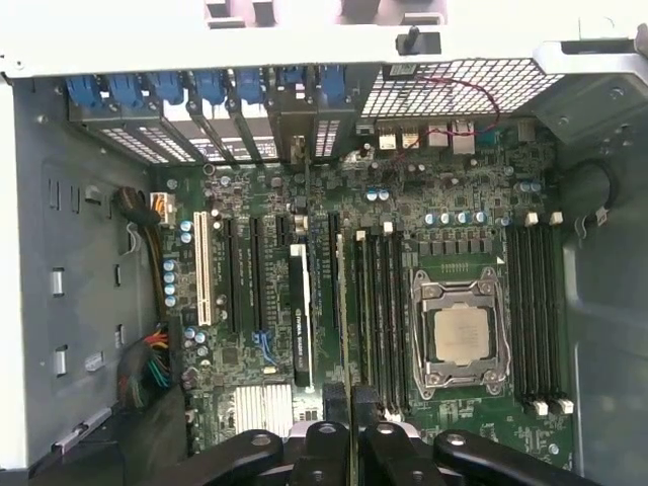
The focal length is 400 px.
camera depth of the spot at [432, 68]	21.2cm
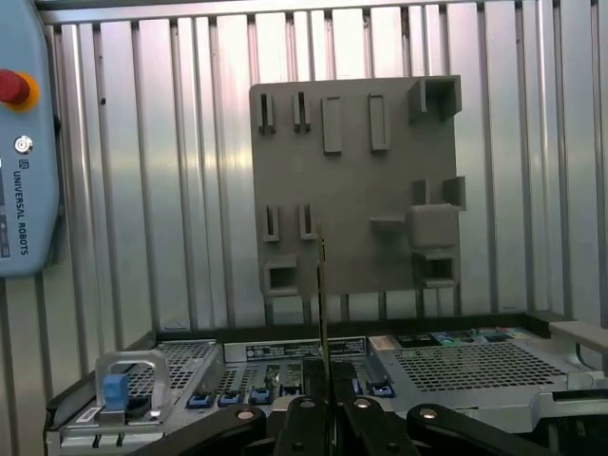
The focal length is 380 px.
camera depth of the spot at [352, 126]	37.9cm
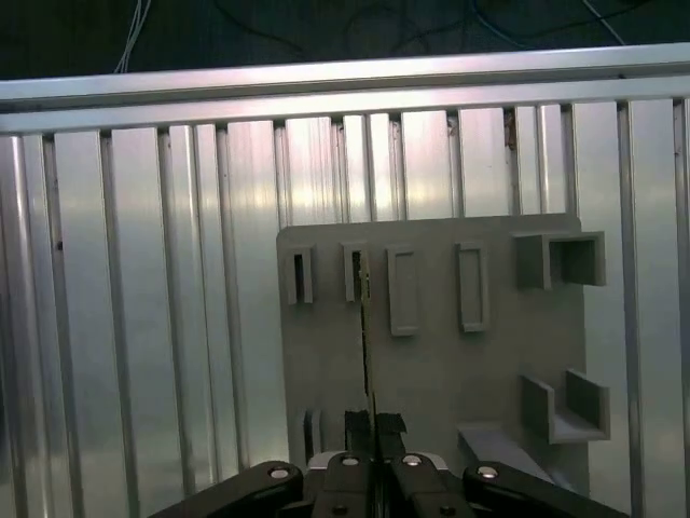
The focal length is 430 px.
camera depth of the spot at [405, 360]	28.9cm
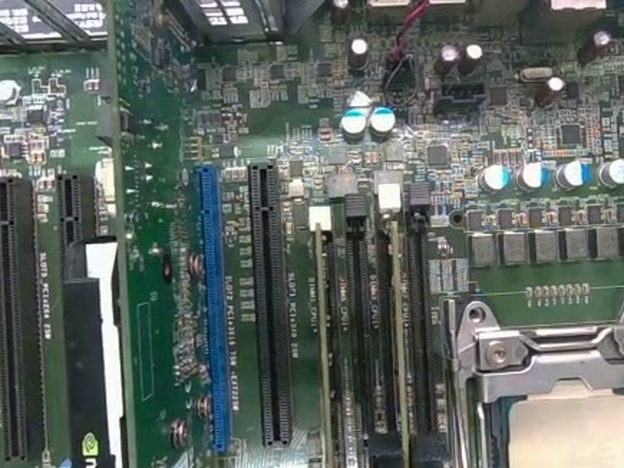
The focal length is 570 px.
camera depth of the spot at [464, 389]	18.2cm
